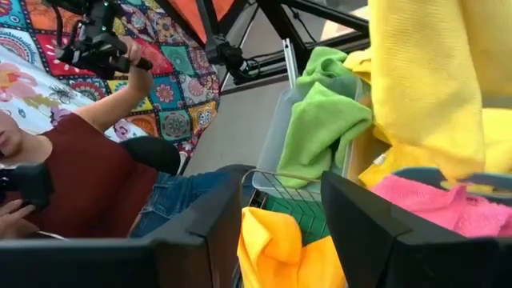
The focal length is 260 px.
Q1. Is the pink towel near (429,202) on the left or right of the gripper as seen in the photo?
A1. Right

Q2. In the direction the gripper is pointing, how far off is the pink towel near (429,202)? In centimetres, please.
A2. 13.3 cm

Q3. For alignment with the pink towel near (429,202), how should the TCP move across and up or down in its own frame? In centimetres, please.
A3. Right by 16.9 cm and down by 9.3 cm

